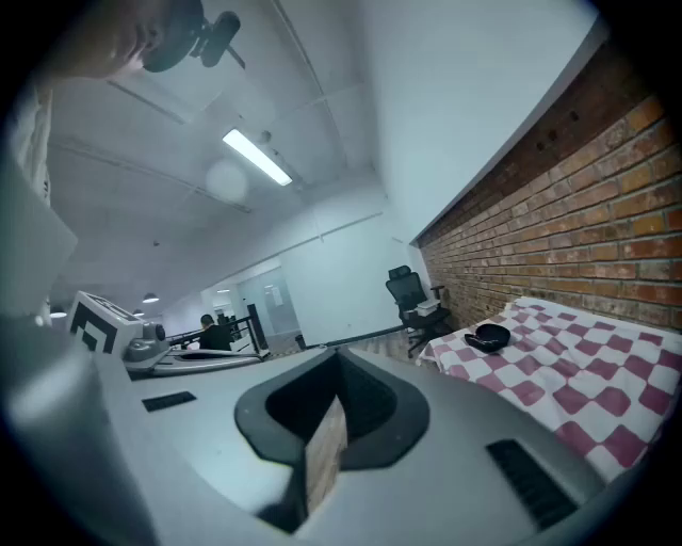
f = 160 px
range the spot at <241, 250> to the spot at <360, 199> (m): 3.0
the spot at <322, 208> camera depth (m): 3.0
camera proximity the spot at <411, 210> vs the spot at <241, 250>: spot at <411, 210>
